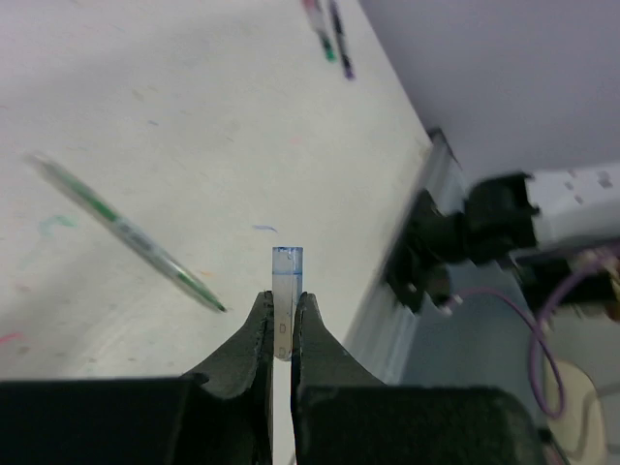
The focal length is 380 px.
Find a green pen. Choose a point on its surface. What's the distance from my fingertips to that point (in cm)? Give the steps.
Where the fingertips would meet: pixel (295, 298), depth: about 14.8 cm
Green pen: pixel (78, 191), depth: about 21.3 cm
Forward = object depth - fingertip depth = 21.3 - 14.8 = 6.5 cm
Right of the fingertips: about -12.7 cm
Down from the fingertips: about -5.0 cm
Straight-line distance = sqrt(forward^2 + right^2 + down^2) = sqrt(6.5^2 + (-12.7)^2 + (-5.0)^2) = 15.1 cm
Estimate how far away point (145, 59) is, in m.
0.27
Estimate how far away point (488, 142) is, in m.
0.68
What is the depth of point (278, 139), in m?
0.36
